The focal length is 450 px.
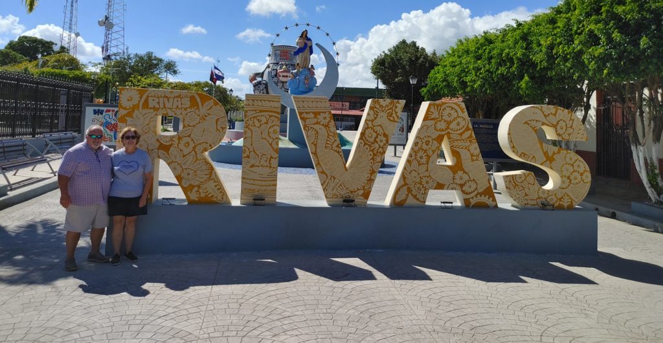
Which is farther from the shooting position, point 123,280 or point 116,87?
point 116,87

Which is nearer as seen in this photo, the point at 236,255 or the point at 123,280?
the point at 123,280

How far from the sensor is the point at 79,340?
357 cm

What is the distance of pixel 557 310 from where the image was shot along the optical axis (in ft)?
14.8

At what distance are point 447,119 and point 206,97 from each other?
3.35 meters

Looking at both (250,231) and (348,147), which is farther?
(348,147)

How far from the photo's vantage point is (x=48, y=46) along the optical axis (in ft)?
245

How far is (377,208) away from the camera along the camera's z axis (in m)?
6.37

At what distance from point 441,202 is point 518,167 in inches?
587

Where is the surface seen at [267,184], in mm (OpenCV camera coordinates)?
(-886, 174, 6242)

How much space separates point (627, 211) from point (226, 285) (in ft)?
32.0

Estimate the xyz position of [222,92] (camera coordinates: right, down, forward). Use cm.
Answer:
(-1593, -1149, 6625)

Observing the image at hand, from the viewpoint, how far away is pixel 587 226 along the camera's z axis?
6.66 meters

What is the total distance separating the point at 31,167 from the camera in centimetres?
1384

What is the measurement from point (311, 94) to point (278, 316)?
16.0 metres

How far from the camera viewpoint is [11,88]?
1602cm

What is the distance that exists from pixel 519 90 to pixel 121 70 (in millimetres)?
50104

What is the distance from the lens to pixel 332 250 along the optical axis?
6.35m

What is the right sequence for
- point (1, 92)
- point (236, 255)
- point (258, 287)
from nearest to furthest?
point (258, 287)
point (236, 255)
point (1, 92)

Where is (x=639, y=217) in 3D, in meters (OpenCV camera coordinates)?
(6.58, 0.98, 9.70)

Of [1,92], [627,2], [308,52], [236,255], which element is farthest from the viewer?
[308,52]

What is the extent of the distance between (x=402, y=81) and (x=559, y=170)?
117ft

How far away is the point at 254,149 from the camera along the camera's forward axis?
618 cm
